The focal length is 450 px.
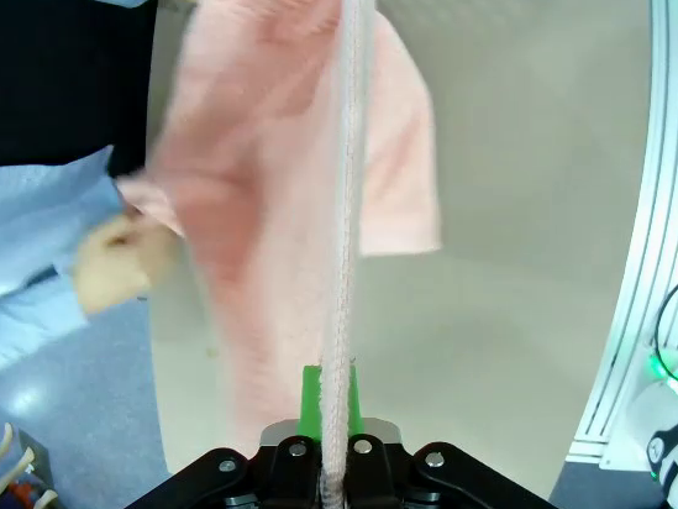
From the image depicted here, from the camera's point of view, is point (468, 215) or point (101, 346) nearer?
point (468, 215)

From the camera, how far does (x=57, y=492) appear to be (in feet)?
7.12

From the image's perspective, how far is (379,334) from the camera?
51.8cm

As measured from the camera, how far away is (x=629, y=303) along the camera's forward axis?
58.2cm

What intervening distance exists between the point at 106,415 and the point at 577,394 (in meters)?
2.05

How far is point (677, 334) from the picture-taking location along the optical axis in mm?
568

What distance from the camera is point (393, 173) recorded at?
44.9cm

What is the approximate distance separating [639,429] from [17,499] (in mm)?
3231

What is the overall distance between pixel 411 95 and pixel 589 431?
0.62 m

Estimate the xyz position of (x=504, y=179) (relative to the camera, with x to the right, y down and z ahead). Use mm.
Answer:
(175, -80, 450)

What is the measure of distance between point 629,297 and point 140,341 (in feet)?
5.59

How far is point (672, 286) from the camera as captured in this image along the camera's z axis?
558 mm

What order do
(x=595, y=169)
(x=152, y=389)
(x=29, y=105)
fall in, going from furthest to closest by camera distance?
(x=152, y=389), (x=595, y=169), (x=29, y=105)

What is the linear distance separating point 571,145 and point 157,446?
202.4 centimetres

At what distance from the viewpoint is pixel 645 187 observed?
1.776ft

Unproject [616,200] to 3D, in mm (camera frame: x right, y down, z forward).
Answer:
(305, -61, 425)

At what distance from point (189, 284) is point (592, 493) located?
182.7 cm

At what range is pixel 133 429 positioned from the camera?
1824 millimetres

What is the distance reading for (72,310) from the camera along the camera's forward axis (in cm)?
43.9

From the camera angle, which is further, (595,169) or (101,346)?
(101,346)

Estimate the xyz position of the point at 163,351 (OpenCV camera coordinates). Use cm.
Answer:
(-24.9, 13.6, 59.3)

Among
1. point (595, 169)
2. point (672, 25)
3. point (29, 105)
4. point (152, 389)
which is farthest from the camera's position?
point (152, 389)

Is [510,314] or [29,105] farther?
[510,314]
